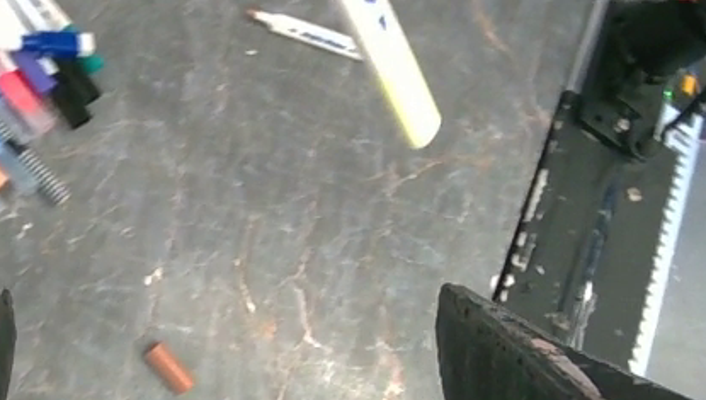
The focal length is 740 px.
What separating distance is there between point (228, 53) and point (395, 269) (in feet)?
0.58

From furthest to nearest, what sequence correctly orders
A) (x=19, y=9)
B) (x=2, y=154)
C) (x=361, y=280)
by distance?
(x=361, y=280) > (x=19, y=9) > (x=2, y=154)

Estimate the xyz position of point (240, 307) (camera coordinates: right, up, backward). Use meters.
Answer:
(-0.068, -0.064, -0.434)

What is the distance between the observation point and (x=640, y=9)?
0.62 m

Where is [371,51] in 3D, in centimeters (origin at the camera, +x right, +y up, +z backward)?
(0.4, 3.7, -18.6)

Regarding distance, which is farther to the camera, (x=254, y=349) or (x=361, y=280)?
(x=361, y=280)

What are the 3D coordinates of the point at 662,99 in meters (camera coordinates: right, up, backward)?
(0.246, 0.081, -0.645)

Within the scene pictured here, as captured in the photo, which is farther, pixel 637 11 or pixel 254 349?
pixel 637 11

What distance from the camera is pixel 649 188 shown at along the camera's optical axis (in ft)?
2.02

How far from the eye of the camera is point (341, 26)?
0.52 m

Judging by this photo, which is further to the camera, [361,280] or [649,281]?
[649,281]

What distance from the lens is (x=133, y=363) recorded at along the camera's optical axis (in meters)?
0.40

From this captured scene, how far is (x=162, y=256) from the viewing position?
1.375ft

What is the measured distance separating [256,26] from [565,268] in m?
0.28

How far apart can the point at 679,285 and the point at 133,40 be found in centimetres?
44.4

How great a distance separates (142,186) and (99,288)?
66 millimetres

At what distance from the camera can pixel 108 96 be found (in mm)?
429

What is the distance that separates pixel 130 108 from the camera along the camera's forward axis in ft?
1.42

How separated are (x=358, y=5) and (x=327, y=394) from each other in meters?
0.32

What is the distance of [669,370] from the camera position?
0.57 metres

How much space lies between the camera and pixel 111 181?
416 mm

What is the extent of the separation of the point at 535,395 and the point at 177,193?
35.5cm

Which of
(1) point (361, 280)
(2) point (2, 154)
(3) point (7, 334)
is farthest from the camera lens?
(1) point (361, 280)
